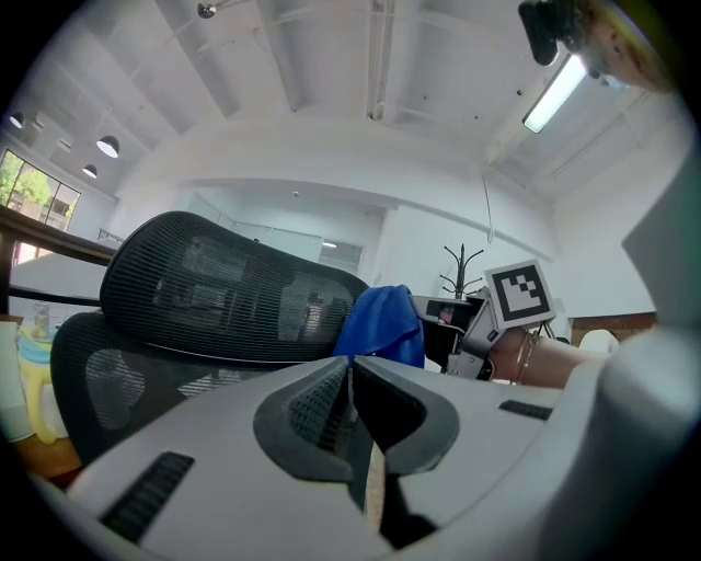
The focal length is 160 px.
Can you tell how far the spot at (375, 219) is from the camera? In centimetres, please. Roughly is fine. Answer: ~338 cm.
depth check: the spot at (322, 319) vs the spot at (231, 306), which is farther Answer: The spot at (322, 319).
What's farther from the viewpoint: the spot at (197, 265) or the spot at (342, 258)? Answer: The spot at (342, 258).
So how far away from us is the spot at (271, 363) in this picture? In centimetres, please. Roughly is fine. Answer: ~19 cm.
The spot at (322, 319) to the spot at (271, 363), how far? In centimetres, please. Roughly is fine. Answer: ~10 cm.
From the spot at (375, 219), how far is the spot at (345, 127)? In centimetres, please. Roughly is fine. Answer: ~193 cm.
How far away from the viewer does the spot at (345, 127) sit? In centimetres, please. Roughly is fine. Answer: ~167 cm.
